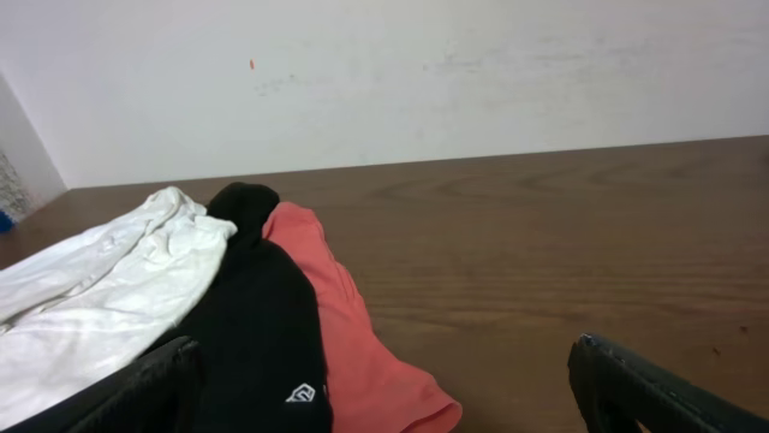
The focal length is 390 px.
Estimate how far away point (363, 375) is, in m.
0.271
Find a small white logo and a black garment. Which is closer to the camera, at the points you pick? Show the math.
Small white logo: at (303, 395), depth ≈ 25.6 cm
Black garment: at (252, 322), depth ≈ 31.6 cm
Depths: 25.6 < 31.6
Closer: small white logo
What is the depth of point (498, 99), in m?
0.577
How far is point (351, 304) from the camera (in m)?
0.339
